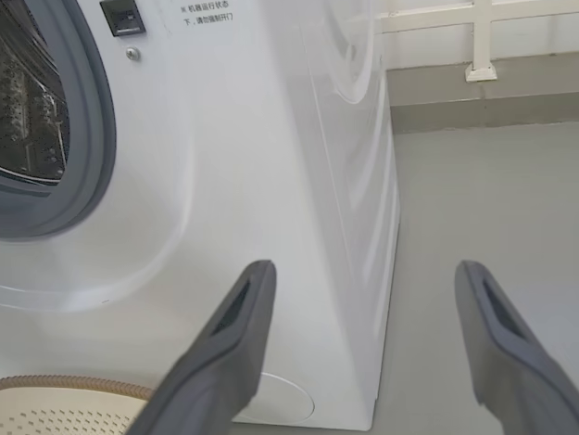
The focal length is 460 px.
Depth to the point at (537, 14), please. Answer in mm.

856 millimeters

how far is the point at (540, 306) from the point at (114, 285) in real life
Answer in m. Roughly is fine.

0.50 meters

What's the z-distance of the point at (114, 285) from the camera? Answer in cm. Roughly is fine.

44 centimeters

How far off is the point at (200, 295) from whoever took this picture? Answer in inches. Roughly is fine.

16 inches

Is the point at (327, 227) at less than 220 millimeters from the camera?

no

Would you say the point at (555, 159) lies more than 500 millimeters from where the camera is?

yes

